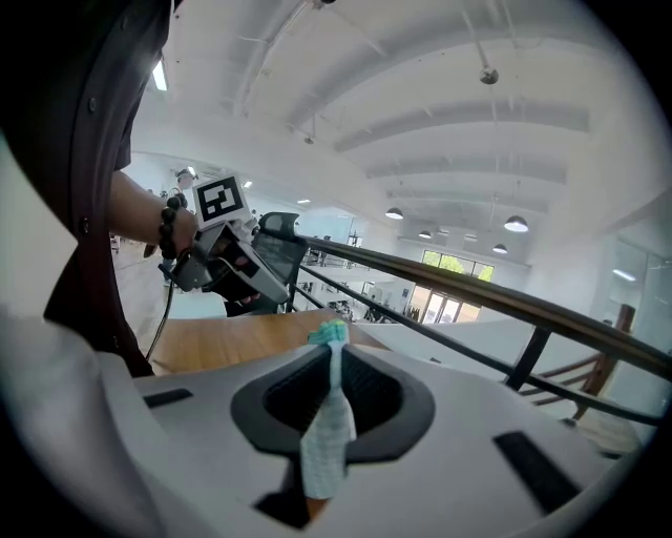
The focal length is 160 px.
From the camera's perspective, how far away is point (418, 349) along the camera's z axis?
1.824 m

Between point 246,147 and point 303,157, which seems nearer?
point 246,147

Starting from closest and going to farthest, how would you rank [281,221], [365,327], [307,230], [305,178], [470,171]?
[281,221] → [365,327] → [470,171] → [305,178] → [307,230]

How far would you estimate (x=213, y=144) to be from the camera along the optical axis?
2513mm

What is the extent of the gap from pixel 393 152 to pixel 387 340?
444.1 centimetres

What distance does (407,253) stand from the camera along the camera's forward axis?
663.7 centimetres

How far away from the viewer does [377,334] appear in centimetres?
209.6

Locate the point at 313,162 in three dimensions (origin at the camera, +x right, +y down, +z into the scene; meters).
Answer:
(-0.637, -2.902, 4.008)

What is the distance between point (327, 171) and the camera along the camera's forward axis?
435.4 centimetres

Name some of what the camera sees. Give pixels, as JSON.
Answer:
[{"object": "cloth", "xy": [327, 441]}]

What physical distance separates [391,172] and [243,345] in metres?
5.477

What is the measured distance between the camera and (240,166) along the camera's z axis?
3.158 meters

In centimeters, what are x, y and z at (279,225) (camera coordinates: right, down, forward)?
(-36.8, -25.6, 98.7)

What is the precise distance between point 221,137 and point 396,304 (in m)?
8.954

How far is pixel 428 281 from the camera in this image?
1.672 feet

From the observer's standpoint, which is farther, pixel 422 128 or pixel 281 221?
pixel 422 128

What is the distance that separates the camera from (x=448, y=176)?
11.181 ft

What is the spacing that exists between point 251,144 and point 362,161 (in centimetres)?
322.5
